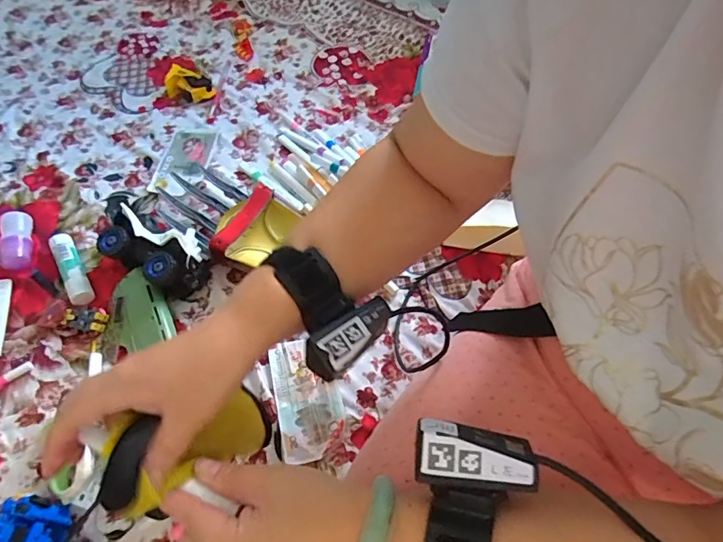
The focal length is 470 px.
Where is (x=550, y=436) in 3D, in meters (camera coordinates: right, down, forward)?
(0.139, 0.123, 0.354)

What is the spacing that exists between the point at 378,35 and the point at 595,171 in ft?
2.375

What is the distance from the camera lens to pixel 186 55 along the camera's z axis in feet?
2.650

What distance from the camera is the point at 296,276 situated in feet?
1.071

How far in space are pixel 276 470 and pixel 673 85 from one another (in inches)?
11.23

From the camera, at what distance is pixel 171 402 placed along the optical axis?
0.285 m

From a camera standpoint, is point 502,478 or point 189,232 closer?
point 502,478

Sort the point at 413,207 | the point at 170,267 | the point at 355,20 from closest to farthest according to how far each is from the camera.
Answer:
1. the point at 413,207
2. the point at 170,267
3. the point at 355,20

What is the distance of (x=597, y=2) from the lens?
19.7 centimetres

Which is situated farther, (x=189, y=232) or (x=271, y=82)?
(x=271, y=82)

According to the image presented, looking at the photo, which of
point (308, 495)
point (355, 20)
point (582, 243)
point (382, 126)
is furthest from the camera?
point (355, 20)

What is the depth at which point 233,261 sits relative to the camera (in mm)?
555

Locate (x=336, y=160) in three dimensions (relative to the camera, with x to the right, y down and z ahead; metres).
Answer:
(-0.034, -0.150, 0.641)

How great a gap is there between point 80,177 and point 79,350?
26.2 cm

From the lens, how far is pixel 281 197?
0.624m

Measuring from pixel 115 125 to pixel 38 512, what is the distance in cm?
52.6

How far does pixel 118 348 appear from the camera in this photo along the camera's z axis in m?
0.518

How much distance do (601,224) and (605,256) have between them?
20 mm

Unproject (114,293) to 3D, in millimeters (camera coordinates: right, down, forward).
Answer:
(-287, 26, 543)

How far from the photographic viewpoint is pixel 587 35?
0.207m

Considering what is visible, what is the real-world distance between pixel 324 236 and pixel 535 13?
0.620ft

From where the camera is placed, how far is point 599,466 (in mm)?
357

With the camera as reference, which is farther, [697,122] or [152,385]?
[152,385]
